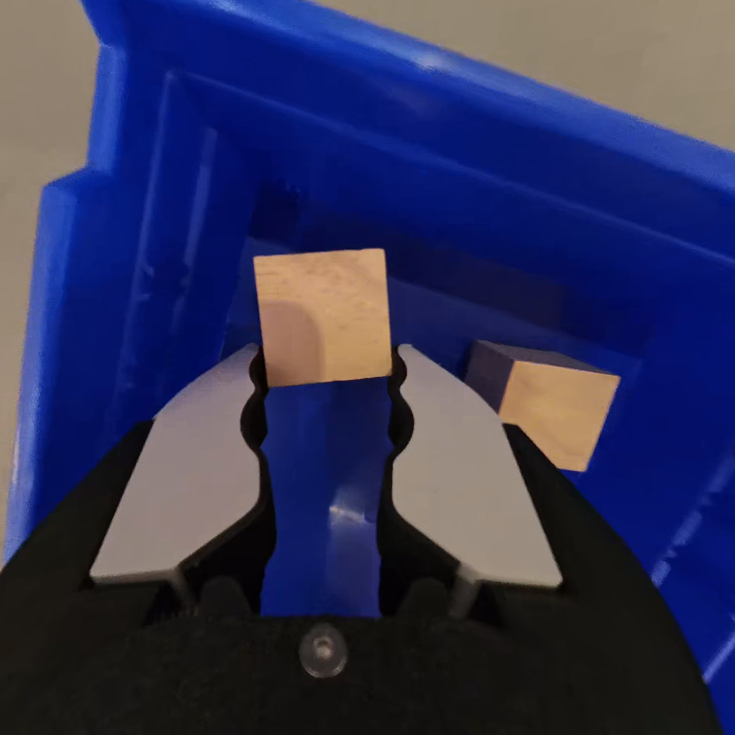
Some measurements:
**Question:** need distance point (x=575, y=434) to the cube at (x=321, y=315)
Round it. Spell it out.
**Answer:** Eleven centimetres

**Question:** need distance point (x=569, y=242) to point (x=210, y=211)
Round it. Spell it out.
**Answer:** Eleven centimetres

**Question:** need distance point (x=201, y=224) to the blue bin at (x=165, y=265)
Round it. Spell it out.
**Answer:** Two centimetres

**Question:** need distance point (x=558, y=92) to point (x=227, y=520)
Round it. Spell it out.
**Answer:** Nine centimetres

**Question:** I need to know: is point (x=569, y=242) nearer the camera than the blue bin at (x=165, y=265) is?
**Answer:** No

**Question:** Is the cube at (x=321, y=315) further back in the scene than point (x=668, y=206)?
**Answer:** Yes

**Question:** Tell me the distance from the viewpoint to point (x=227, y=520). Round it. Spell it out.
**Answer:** Seven centimetres

